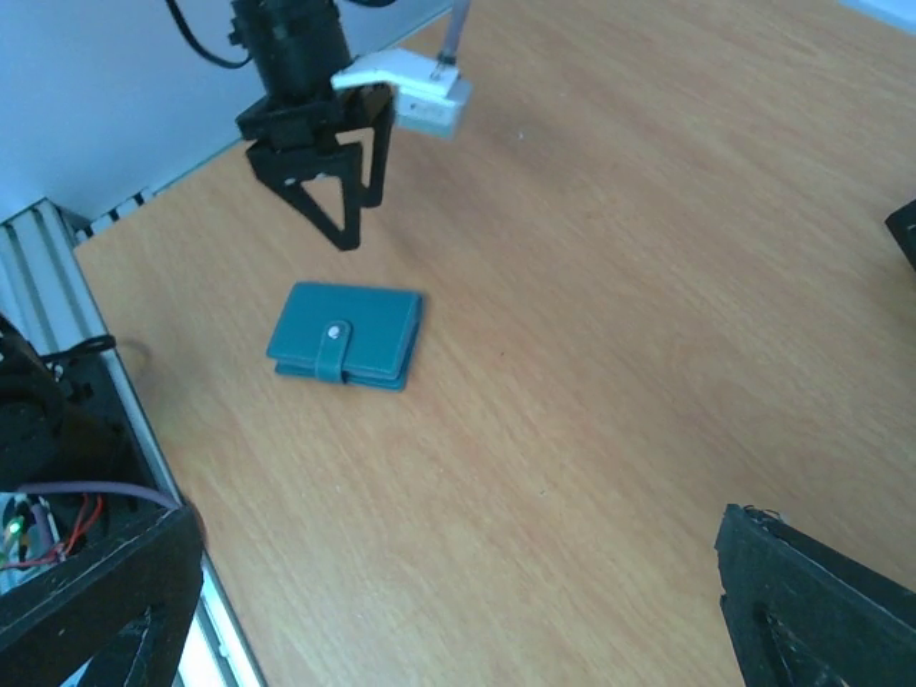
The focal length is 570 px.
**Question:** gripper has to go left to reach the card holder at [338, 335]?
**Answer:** Yep.

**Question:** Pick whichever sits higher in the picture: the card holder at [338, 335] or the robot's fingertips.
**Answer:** The card holder at [338, 335].

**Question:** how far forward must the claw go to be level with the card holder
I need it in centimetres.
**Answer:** 29.7

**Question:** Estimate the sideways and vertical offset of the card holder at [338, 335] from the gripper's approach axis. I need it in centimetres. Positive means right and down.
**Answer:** -8.7, 10.4

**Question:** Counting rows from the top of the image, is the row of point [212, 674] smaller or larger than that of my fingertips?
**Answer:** Larger.

